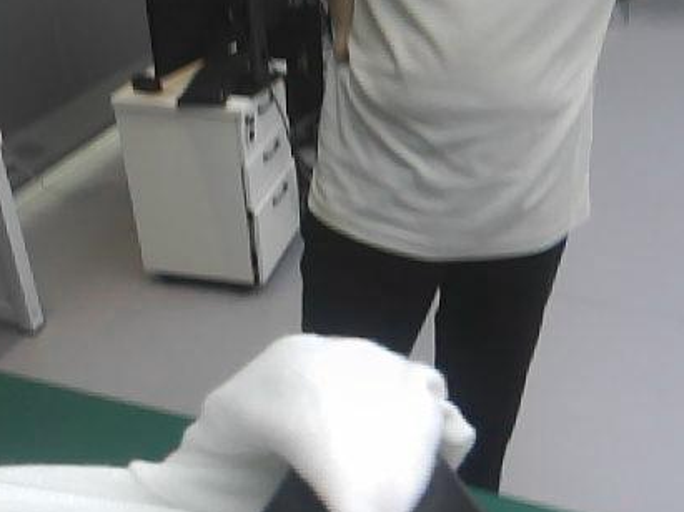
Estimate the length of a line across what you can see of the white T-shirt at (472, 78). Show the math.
Real size ≈ 33.7 cm
Edge pixels: (339, 66), (591, 89)
Size in the image = √((591 − 339)² + (89 − 66)²) = 253 px
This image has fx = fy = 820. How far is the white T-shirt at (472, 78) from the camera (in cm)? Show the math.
Depth = focal length × real size / size in the image = 820 × 33.7 / 253 = 109.2 cm
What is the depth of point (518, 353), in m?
1.313
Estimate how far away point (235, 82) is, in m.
2.296
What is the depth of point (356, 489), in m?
0.096
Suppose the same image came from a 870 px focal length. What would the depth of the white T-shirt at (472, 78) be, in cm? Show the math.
Depth = focal length × real size / size in the image = 870 × 33.7 / 253 = 115.9 cm
